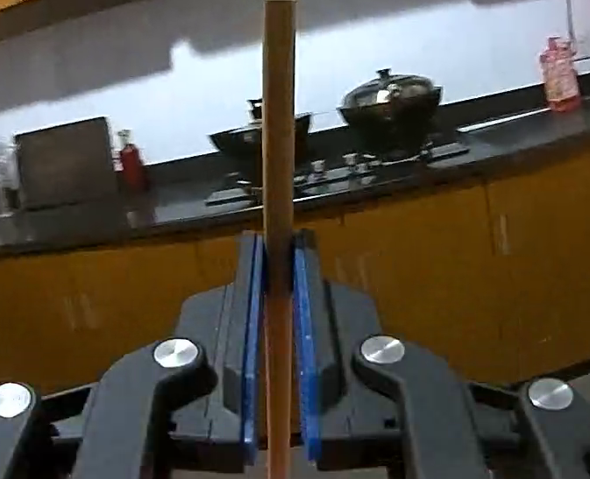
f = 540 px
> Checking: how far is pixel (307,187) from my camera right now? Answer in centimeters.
140.7cm
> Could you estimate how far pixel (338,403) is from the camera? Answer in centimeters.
7.7cm
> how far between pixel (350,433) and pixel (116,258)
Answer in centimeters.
142.0cm
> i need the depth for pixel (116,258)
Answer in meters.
1.406m
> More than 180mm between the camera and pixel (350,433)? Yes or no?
no
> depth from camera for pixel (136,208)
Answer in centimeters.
160.4cm
